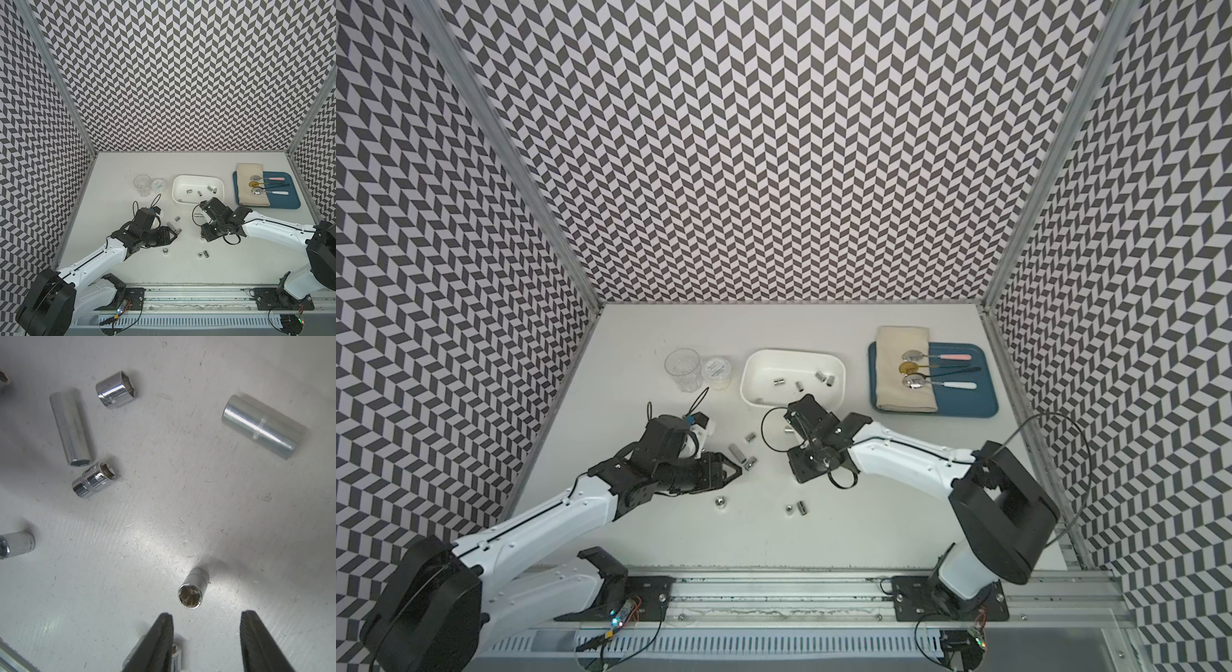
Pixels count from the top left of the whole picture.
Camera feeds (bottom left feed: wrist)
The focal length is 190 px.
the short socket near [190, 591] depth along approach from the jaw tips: 26 mm.
